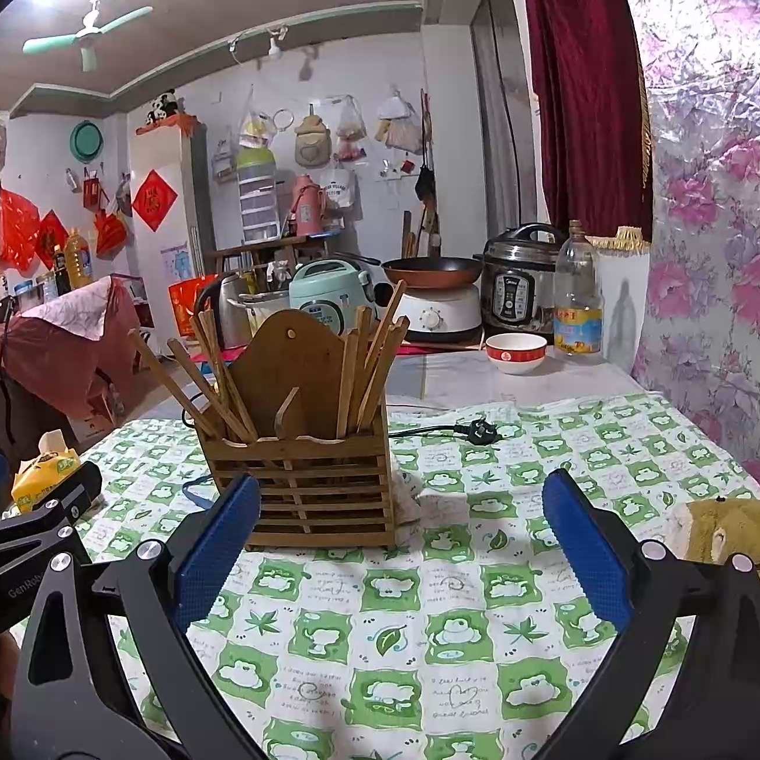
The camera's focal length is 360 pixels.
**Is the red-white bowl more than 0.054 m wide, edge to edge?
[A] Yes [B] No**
[A] Yes

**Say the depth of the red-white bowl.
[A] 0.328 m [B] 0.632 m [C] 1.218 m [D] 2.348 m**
[B] 0.632 m

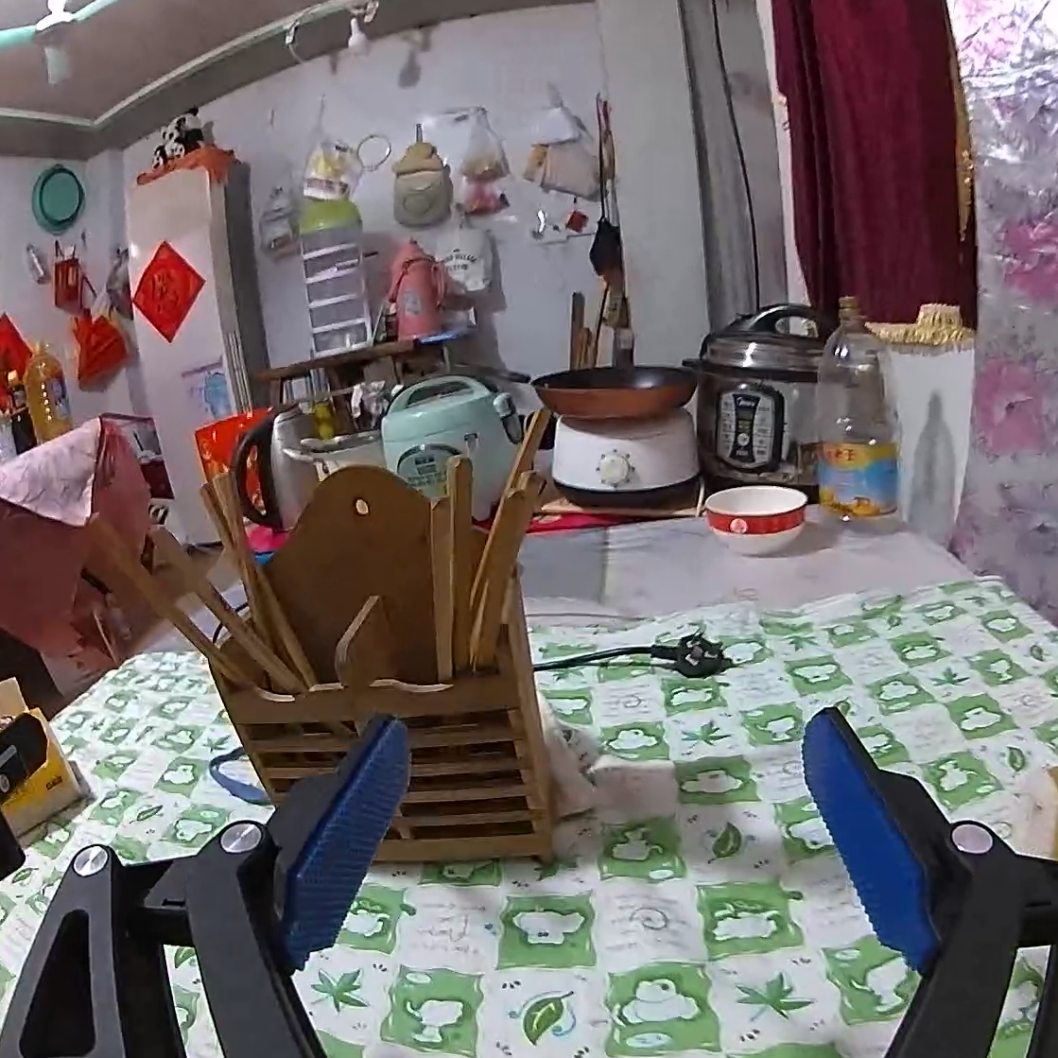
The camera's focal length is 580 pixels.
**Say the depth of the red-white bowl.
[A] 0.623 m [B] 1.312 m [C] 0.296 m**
[A] 0.623 m

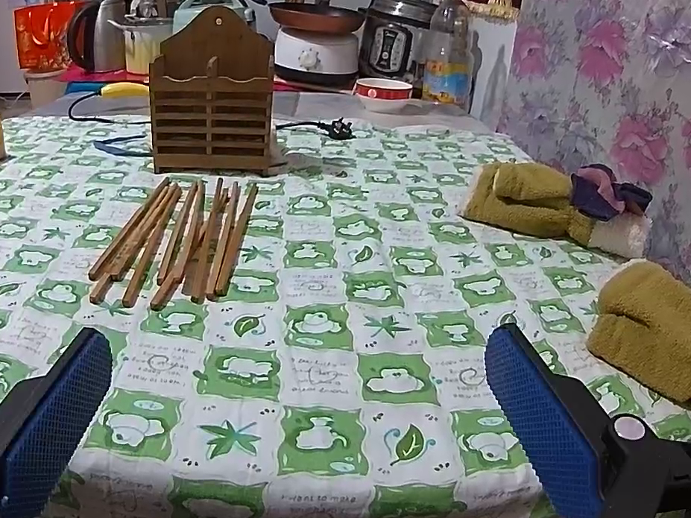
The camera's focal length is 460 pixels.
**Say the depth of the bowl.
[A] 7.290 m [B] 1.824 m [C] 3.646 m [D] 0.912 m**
[D] 0.912 m

